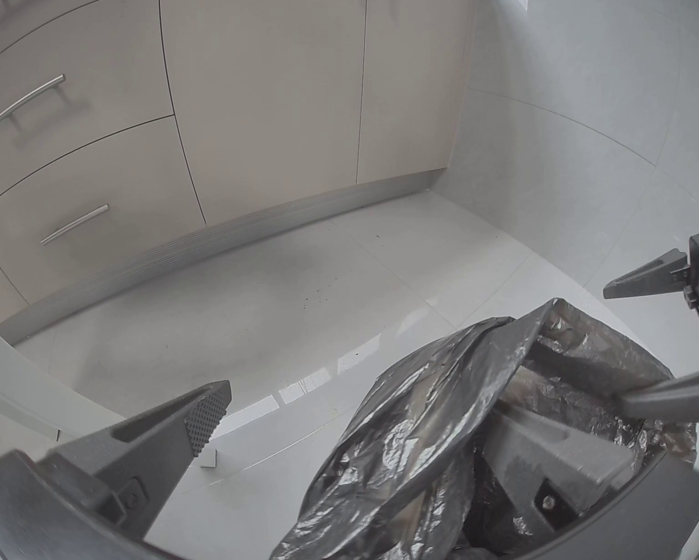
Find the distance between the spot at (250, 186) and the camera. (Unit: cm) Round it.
43 cm
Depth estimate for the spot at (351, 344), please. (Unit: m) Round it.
0.40 m
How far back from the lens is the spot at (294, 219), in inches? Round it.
24 in
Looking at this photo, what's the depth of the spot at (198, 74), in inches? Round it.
10 in
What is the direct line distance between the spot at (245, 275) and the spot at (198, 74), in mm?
400 mm
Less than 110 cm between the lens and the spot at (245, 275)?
yes
